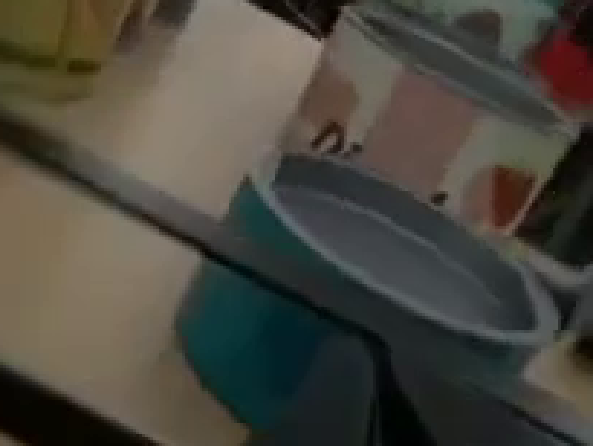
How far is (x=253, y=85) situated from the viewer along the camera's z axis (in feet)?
1.187

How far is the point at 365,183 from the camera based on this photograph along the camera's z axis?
7.93 inches

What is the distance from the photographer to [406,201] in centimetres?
20.1

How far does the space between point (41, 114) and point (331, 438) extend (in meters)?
0.178

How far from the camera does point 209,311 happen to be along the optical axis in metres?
0.168

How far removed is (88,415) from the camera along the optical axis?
14.5 cm

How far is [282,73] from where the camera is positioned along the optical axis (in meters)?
0.398

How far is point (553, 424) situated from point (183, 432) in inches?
2.28

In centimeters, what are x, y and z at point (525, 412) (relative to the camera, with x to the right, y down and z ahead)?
(3.3, 2.8, 13.6)

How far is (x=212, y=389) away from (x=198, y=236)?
4.3 cm

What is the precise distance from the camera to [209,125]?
0.293 meters

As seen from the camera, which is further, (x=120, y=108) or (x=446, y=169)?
(x=120, y=108)

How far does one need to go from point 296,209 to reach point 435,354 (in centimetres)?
5.0

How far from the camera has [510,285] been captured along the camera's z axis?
188 mm

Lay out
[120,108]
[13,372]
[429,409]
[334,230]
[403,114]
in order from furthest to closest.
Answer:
[120,108], [403,114], [334,230], [13,372], [429,409]

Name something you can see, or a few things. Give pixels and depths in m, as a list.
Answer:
- short teal can [357, 296]: 0.140 m

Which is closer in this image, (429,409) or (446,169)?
(429,409)

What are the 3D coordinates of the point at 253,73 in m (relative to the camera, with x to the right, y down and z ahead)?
(-0.017, -0.059, 0.376)
